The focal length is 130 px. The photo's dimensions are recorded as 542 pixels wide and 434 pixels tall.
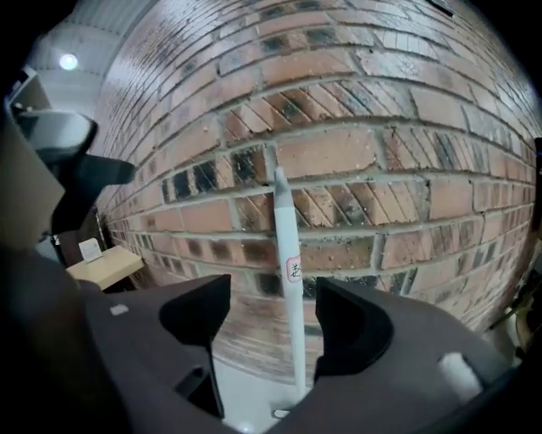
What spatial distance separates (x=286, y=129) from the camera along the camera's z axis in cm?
12.6

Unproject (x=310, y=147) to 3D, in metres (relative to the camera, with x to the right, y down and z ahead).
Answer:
(0.040, -0.073, 0.124)

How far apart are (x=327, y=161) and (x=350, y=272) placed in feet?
0.454

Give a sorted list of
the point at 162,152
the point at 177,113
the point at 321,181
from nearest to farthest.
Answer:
the point at 321,181 → the point at 177,113 → the point at 162,152

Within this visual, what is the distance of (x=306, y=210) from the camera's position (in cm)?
14.2

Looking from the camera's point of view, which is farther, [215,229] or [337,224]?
[215,229]

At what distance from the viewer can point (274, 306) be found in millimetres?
195

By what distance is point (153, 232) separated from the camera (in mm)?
268

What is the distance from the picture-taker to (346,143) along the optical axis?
0.113 m

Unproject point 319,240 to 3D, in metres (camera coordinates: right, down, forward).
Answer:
(0.056, 0.030, 0.146)

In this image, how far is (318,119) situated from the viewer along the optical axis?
11.4cm

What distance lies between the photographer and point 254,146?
0.464 ft

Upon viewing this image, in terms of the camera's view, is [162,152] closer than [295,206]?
No

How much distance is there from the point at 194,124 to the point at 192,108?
3.1 cm

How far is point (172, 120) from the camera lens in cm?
16.8

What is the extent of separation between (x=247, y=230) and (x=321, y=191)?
0.106 meters

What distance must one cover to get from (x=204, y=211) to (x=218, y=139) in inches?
4.29
